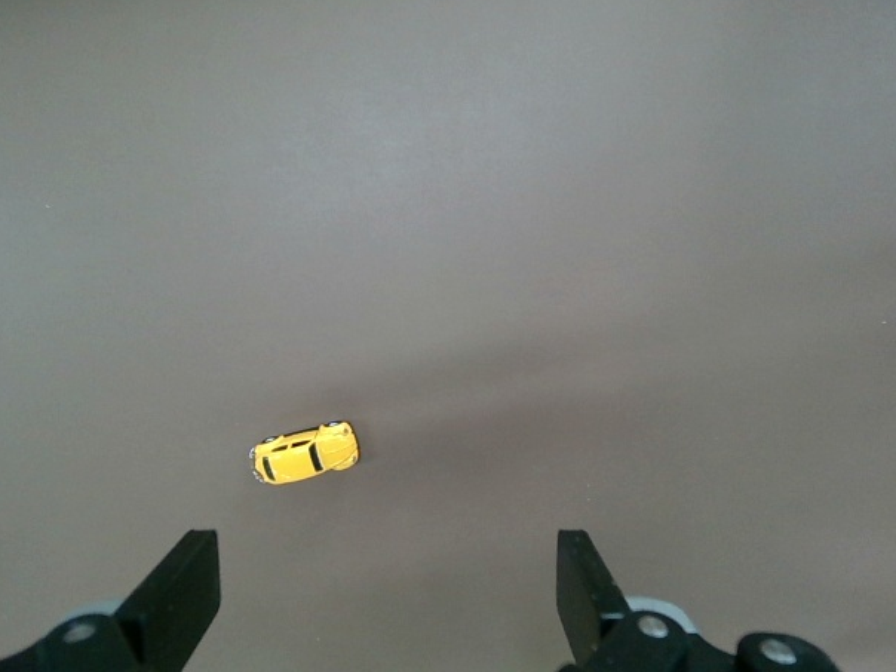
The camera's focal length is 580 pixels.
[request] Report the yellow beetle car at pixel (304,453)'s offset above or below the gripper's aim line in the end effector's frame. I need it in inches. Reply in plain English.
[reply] The TCP, moving up or down in the gripper's own frame to center on the yellow beetle car at pixel (304,453), needs to go 4.0 inches down.
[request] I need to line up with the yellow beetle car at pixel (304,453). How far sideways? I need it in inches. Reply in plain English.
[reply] The side offset from the fingertips to the yellow beetle car at pixel (304,453) works out to 4.3 inches left.
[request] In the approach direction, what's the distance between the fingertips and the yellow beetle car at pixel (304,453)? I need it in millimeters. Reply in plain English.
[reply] To be level with the yellow beetle car at pixel (304,453), the gripper must still advance 398 millimeters.
